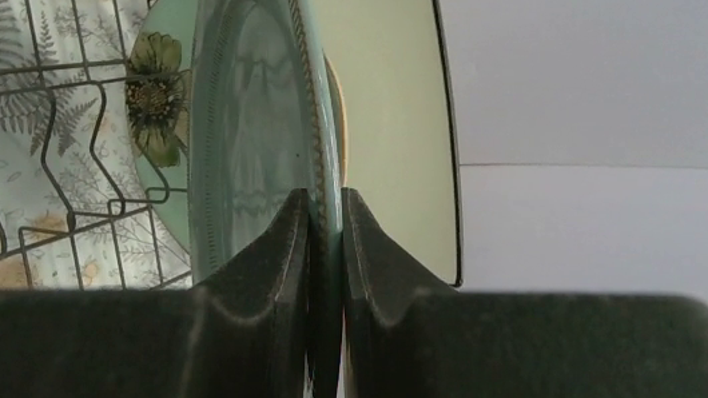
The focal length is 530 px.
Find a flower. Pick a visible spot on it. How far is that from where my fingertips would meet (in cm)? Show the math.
Where the fingertips would meet: at (326, 199), depth ≈ 14.9 cm
Flower: at (158, 108), depth ≈ 38.1 cm
Ahead = object depth - fingertip depth = 38.1 - 14.9 = 23.2 cm
Right of the fingertips ≈ -12.5 cm
Down from the fingertips ≈ -3.6 cm
Total distance = √(ahead² + right² + down²) = √(23.2² + (-12.5)² + (-3.6)²) = 26.6 cm
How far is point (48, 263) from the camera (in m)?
0.353
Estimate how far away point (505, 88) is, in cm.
66.5
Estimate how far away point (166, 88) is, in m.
0.375
